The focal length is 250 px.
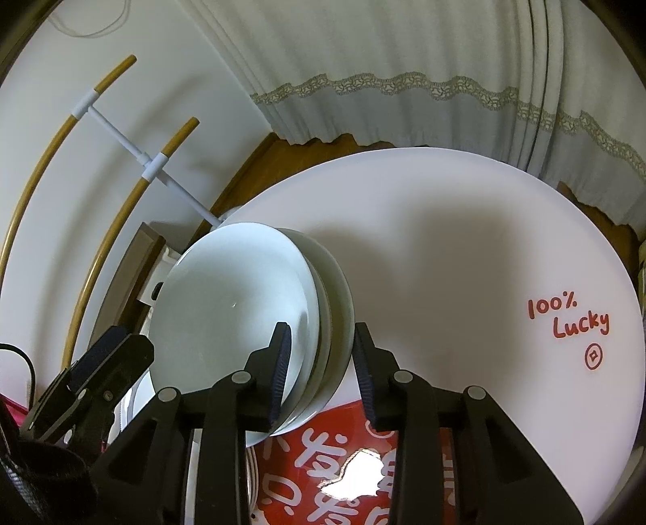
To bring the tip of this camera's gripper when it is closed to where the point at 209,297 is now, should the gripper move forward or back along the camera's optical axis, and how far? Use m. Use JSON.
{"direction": "forward", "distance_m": 0.022}

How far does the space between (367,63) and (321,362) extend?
1.076 metres

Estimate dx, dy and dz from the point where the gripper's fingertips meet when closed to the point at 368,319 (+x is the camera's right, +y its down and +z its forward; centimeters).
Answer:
(3.7, 0.4, 5.3)

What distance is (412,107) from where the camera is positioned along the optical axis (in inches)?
33.24

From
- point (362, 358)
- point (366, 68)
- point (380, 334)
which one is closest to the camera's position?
point (362, 358)

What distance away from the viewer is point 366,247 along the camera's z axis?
20.7 cm

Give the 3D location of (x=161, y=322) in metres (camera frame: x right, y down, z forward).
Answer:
(-0.101, 0.036, 0.134)

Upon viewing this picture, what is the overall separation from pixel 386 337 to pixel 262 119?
176.1 cm

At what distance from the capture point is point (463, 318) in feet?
0.504

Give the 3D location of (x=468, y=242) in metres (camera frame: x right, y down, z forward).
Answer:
(0.120, -0.019, 0.172)

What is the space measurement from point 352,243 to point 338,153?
4.132 feet

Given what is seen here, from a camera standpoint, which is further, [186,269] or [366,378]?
[186,269]

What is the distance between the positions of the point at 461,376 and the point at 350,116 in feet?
4.077

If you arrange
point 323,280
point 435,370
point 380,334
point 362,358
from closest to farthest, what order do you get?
point 362,358 < point 323,280 < point 435,370 < point 380,334

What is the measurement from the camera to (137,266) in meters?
0.926

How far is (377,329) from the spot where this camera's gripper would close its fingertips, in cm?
6.4

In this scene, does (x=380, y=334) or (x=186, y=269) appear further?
(x=380, y=334)

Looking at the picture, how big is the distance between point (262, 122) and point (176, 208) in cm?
83.7

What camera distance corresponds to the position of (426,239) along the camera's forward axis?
0.188 meters

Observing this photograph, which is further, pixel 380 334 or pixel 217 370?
pixel 380 334

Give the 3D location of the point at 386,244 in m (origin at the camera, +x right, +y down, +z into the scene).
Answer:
(0.057, -0.018, 0.200)

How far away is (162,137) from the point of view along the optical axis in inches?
41.32

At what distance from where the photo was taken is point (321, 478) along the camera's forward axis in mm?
139

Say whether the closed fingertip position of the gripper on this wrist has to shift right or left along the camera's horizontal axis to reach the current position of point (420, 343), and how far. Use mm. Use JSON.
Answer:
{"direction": "right", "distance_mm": 72}

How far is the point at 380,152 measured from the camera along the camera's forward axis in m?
0.243

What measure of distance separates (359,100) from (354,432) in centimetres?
120.3

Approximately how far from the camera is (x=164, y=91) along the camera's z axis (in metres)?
0.923
